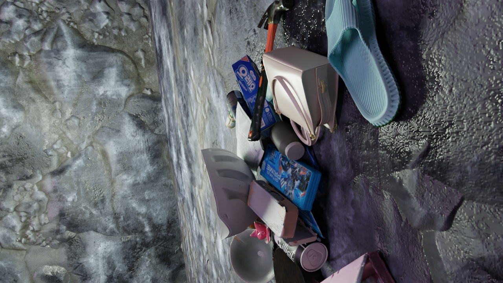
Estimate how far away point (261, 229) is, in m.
1.059
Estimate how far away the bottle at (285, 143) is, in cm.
85.3
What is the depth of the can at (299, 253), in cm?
86.5
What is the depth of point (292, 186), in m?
0.851
